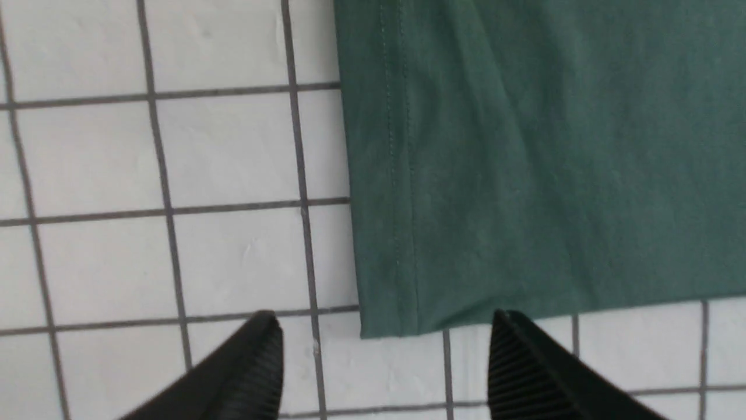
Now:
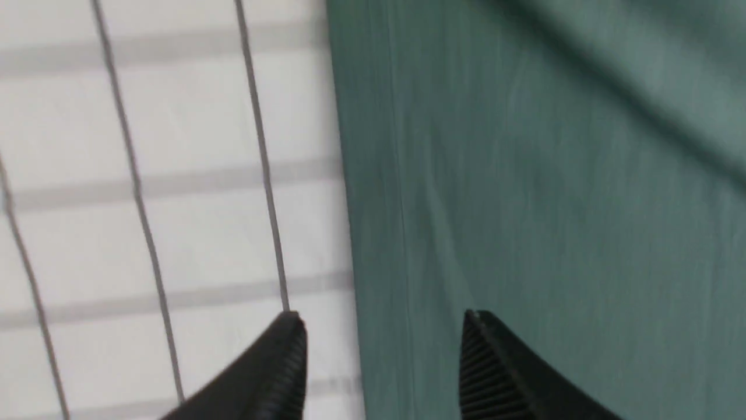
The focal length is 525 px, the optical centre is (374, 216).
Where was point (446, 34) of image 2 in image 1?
out of view
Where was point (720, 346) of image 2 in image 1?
out of view
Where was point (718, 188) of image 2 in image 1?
out of view
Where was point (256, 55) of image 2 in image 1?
out of view
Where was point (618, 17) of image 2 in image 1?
out of view
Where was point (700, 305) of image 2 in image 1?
out of view
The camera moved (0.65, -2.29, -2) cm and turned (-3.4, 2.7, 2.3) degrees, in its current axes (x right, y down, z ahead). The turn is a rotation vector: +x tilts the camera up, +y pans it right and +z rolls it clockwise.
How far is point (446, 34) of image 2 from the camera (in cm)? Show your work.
Match in image 1: out of view, so can't triangulate
Depth ≈ 18.7 cm
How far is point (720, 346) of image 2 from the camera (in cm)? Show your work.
Match in image 1: out of view, so can't triangulate
Depth ≈ 23.1 cm
